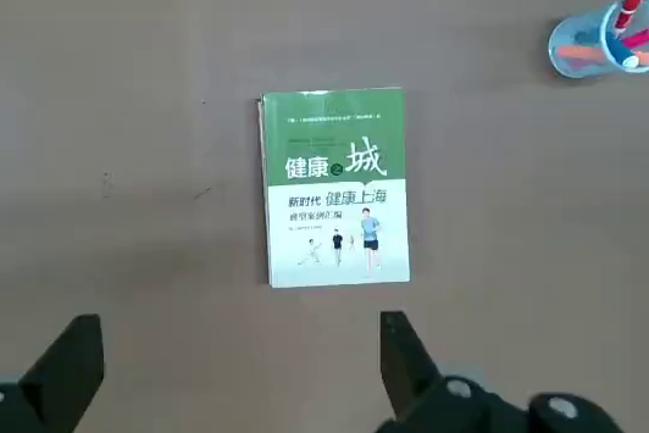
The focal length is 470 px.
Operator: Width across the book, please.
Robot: about 17.5 cm
